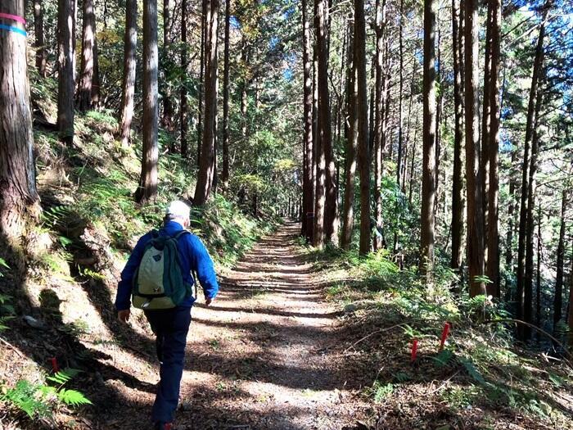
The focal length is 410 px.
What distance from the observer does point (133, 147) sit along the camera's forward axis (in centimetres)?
1347

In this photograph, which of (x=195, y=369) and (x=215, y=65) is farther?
(x=215, y=65)

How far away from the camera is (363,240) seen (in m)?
11.4

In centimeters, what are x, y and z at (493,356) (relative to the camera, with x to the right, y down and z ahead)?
(258, 177, 511)

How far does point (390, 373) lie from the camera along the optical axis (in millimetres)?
4395

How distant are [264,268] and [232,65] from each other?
1485 centimetres

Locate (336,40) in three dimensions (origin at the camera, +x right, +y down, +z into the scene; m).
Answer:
(3.01, -10.41, 24.42)

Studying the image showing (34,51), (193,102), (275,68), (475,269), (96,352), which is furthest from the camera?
(275,68)

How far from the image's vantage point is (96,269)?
5352 millimetres

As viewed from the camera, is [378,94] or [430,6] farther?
[378,94]

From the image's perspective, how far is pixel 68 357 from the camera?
3.85 m

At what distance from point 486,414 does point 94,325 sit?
406cm

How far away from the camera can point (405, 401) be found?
377 centimetres

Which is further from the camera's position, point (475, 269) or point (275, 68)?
point (275, 68)

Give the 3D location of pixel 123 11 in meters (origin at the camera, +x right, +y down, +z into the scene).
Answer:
(-9.38, -11.66, 23.50)

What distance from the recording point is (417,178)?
151ft

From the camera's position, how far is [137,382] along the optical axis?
13.8ft

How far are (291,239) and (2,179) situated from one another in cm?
2060

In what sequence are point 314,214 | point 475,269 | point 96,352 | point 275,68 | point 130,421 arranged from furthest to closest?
1. point 275,68
2. point 314,214
3. point 475,269
4. point 96,352
5. point 130,421

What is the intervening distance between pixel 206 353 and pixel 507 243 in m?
26.4

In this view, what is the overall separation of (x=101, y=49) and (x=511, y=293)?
2720cm

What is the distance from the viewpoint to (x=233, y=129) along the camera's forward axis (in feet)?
88.2

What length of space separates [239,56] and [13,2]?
25.5 m
